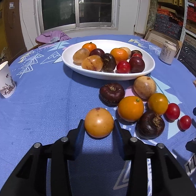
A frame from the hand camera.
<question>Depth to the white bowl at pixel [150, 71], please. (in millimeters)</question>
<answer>Roughly 166 mm from the viewpoint.</answer>
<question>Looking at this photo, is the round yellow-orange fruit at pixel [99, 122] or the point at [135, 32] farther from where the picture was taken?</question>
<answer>The more distant is the point at [135, 32].</answer>
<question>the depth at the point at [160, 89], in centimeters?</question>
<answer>About 18.4 cm from the camera.</answer>
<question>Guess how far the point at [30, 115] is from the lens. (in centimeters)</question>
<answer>13.7 cm.</answer>
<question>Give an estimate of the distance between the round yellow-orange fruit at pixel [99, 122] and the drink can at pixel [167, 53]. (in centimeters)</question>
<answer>Approximately 37.3 cm.</answer>
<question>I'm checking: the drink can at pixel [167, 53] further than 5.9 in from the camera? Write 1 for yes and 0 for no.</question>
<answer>1</answer>
